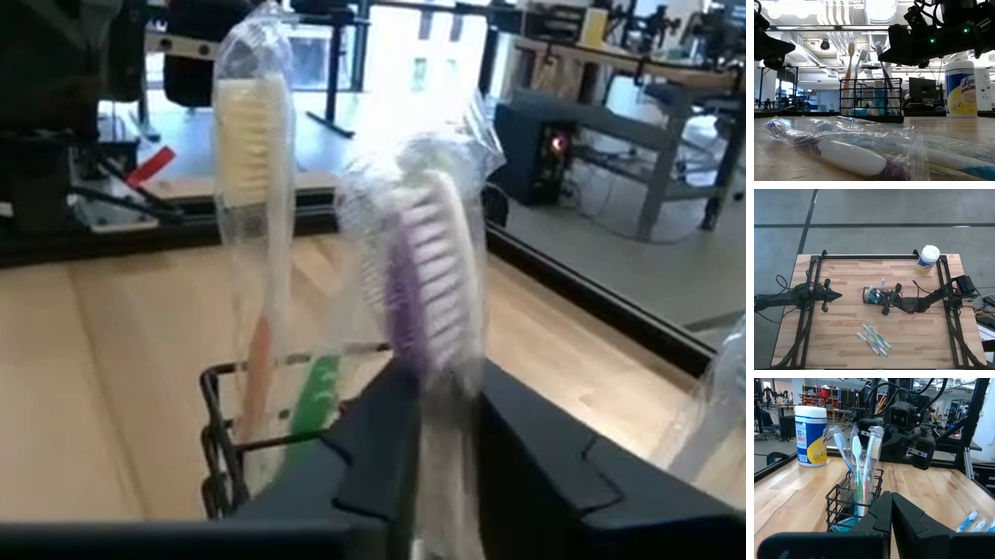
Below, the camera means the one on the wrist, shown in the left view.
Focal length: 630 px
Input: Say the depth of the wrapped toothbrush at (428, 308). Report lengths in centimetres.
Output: Somewhere near 9.9 cm.
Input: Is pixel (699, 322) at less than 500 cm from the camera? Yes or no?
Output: yes
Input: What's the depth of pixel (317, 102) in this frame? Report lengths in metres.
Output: Maybe 4.392 m.
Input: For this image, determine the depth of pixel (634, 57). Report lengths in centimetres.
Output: It's about 303.0 cm away.
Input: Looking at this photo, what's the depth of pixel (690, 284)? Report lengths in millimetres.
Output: It's 2634 mm away.
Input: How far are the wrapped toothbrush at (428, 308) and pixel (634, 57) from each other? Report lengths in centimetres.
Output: That's roughly 337.1 cm.
